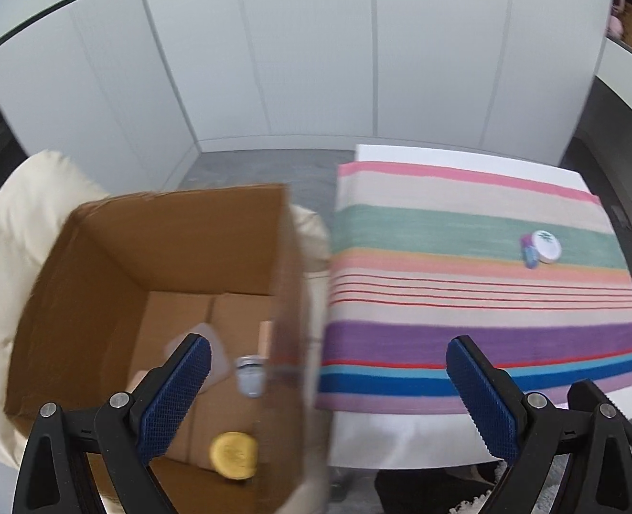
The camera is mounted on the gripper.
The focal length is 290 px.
range to point (496, 116) ... 92.1 cm
measured depth of point (142, 267) ... 38.4 cm
estimated depth of point (269, 424) ... 16.4 cm
point (443, 104) to point (426, 414) depth separation ... 67.5 cm
camera-to-point (455, 176) distance ... 47.8 cm
